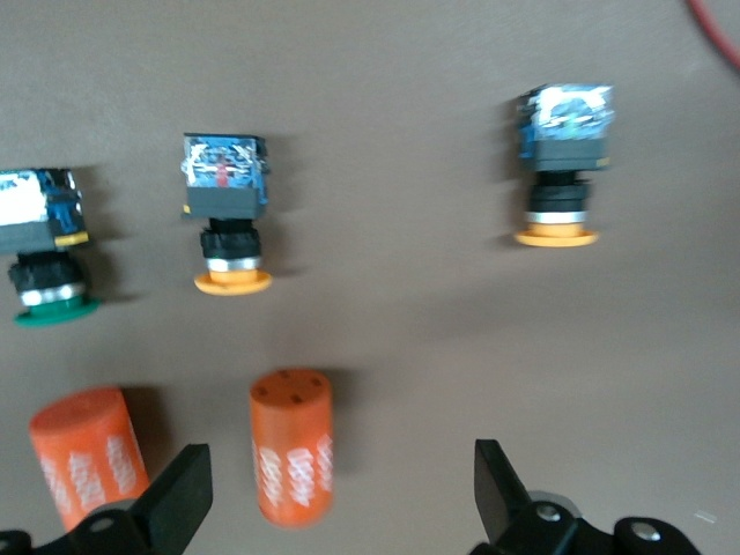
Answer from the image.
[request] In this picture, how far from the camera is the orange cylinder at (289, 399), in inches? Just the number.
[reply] 9.7
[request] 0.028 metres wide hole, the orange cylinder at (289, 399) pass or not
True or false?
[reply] False.
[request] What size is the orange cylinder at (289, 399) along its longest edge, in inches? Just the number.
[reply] 3.5
